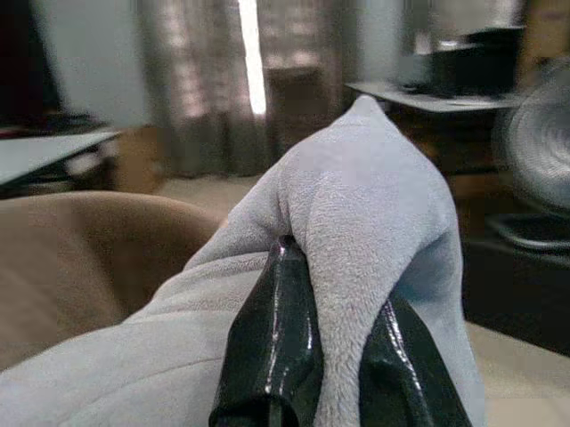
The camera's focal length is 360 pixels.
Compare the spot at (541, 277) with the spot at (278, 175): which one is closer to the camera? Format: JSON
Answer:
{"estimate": "spot at (278, 175)"}
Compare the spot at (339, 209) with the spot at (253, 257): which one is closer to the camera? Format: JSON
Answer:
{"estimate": "spot at (339, 209)"}
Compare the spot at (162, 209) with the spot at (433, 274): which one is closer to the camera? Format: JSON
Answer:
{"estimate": "spot at (433, 274)"}
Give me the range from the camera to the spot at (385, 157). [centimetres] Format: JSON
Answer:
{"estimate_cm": 10.0}
